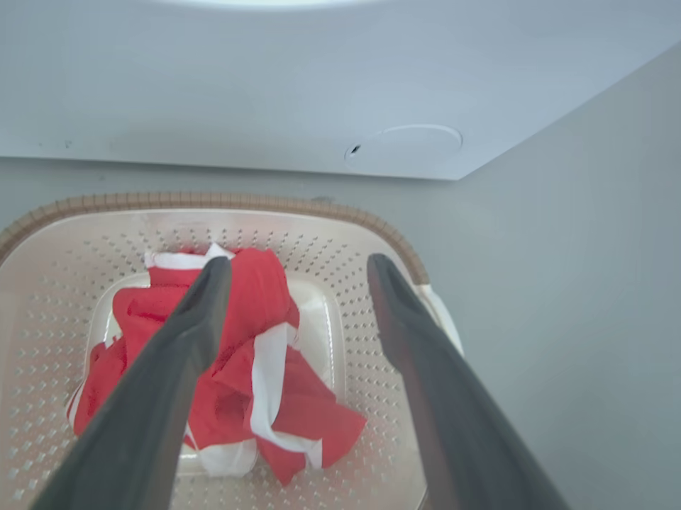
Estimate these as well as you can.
Where in the image do you see the basket, and how far from the camera (in m)? (Use 'N/A' if it's out of view.)
column 175, row 201, 0.235 m

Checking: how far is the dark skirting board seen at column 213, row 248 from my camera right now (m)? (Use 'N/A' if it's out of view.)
N/A

